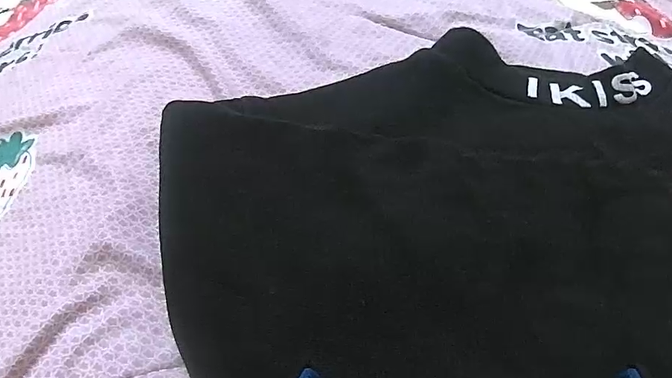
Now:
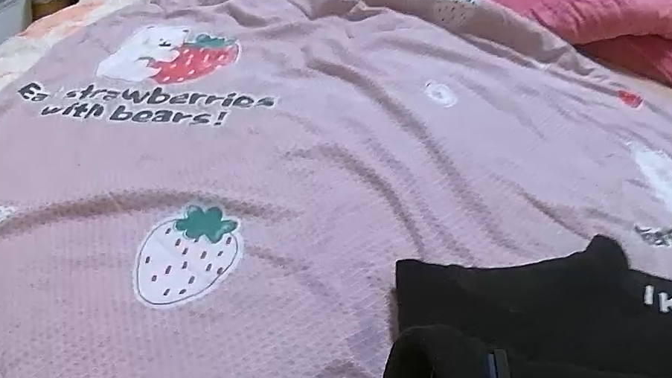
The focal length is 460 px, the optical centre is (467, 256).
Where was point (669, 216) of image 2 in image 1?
[566, 12]
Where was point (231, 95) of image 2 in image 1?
[51, 26]
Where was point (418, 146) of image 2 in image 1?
out of view
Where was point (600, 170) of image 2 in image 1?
out of view
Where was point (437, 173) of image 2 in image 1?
[249, 15]
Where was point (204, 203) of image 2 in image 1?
[6, 133]
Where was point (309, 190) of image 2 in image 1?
[103, 79]
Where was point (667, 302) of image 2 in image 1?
[561, 93]
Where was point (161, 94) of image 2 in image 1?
out of view
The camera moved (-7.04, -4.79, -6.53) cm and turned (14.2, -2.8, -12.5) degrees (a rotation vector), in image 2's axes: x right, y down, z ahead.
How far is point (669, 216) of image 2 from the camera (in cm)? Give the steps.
Match in image 1: (566, 12)
Lens distortion: too large to triangulate
Depth ≈ 41.6 cm
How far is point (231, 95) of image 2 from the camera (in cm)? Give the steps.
Match in image 1: (51, 26)
Lens distortion: too large to triangulate
Depth ≈ 32.8 cm
